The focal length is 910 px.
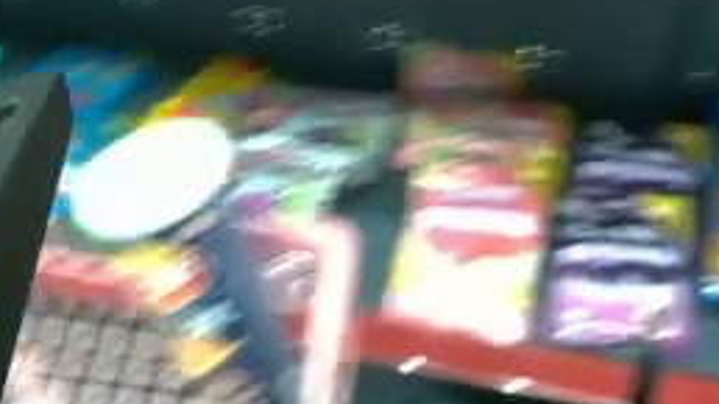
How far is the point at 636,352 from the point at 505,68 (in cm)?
32.3

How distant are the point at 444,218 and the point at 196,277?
354mm

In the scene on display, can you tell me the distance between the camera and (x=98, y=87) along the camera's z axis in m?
0.92

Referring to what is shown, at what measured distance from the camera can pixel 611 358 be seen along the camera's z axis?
2.368 feet

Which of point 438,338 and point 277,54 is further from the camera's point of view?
point 277,54

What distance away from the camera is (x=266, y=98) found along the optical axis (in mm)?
924

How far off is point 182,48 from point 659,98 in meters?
0.50

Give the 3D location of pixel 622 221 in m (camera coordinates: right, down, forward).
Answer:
(0.228, 0.016, 0.798)

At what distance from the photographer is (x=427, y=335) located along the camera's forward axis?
748 mm

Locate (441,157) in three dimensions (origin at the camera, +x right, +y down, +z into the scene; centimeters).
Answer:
(7.2, -4.1, 81.9)

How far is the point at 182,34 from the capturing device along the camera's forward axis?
3.151 feet

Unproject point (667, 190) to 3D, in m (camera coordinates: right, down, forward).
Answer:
(0.273, -0.011, 0.814)

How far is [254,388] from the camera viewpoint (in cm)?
54.0

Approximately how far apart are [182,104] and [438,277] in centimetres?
32.4

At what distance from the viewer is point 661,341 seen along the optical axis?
72.3 centimetres

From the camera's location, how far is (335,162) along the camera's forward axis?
824mm

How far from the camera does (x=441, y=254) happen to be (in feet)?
2.53

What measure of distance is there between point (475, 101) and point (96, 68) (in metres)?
0.39

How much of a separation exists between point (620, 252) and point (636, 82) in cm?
20.5
